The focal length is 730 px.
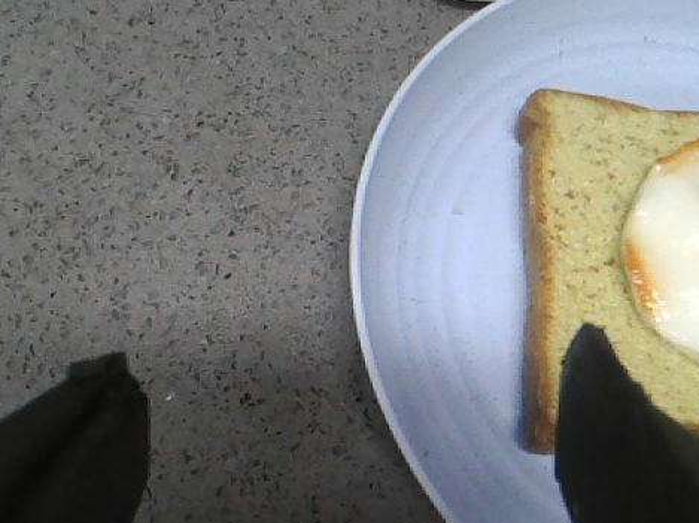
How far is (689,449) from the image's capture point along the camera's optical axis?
0.278ft

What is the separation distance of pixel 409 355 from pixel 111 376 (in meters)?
0.125

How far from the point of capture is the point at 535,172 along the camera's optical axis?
231 millimetres

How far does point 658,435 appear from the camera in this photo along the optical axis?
8.8 cm

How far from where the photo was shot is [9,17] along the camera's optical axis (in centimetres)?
26.5

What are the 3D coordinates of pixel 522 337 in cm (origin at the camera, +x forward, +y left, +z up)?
(22.8, -5.4, -2.4)

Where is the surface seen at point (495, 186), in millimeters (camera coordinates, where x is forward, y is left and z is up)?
(247, -50, 25)

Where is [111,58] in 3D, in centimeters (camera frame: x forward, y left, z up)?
(26.1, 8.4, 7.2)

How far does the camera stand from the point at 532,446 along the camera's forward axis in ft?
0.677

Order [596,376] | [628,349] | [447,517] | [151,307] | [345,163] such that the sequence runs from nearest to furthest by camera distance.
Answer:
[596,376]
[447,517]
[628,349]
[151,307]
[345,163]

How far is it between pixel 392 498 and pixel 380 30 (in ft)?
0.549

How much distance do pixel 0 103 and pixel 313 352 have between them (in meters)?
0.136

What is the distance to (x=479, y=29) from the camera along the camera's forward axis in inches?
9.43

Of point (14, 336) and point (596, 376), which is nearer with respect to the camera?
point (596, 376)

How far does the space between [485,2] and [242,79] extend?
9.8 centimetres

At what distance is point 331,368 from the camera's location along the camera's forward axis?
22.3 cm

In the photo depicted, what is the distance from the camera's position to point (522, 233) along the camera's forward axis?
242 millimetres

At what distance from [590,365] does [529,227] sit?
0.127 metres

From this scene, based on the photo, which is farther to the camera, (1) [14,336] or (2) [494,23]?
(2) [494,23]

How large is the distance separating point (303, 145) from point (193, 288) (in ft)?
0.207

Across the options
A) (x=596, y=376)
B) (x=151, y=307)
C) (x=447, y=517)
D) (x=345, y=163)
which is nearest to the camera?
(x=596, y=376)

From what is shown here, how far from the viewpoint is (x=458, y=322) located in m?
0.228

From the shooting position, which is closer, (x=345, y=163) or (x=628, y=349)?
(x=628, y=349)
